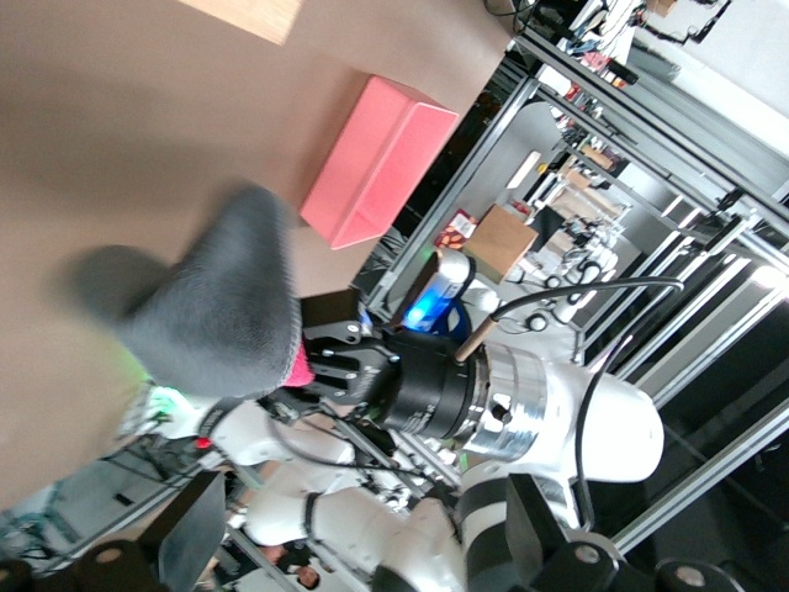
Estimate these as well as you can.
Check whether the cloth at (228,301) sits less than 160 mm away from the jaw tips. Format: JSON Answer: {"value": false}
